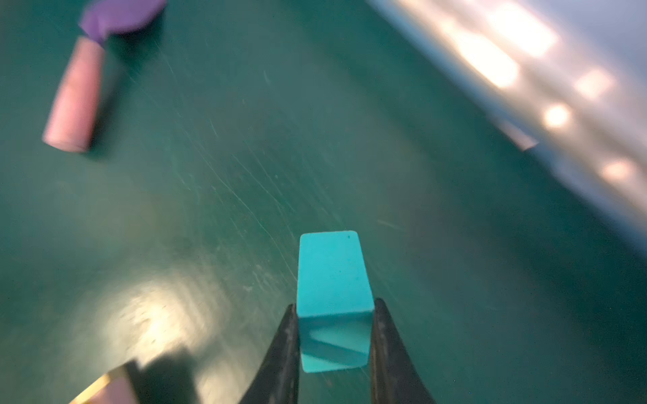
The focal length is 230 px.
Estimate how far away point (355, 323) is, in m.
0.082
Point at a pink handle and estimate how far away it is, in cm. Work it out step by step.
Pixel: (70, 122)
Endpoints: (63, 149), (97, 43)
Size in the image = sqrt((97 - 63)**2 + (149 - 43)**2) = 111 px
Physical size ~ 10.0 cm
Depth = focal length * physical size / size in the image = 230 * 10.0 / 111 = 20.7 cm
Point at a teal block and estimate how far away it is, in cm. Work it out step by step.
Pixel: (335, 306)
Endpoints: (297, 304), (372, 297)
Size in the image = sqrt((372 - 297)**2 + (304 - 297)**2) = 75 px
Physical size ~ 2.8 cm
Depth = focal length * physical size / size in the image = 230 * 2.8 / 75 = 8.6 cm
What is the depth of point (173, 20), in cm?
25.0
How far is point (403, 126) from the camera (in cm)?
20.5
